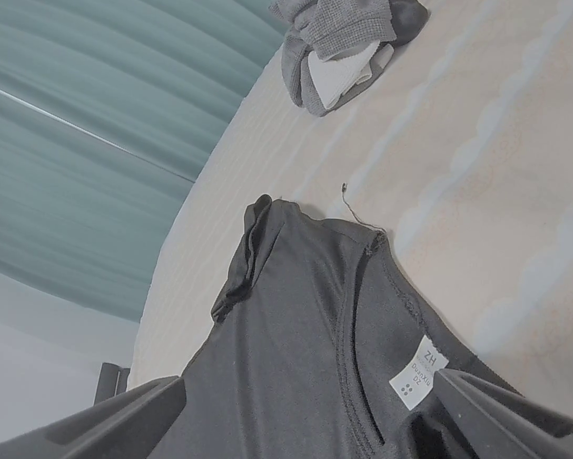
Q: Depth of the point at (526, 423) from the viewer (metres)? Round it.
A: roughly 0.04 m
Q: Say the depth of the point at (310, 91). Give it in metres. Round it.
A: roughly 0.33 m
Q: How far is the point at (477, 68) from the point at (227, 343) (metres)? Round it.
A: roughly 0.35 m
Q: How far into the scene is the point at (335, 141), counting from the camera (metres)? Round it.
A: roughly 0.28 m
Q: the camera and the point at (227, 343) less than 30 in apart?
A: yes
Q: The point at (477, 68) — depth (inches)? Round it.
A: roughly 6 in
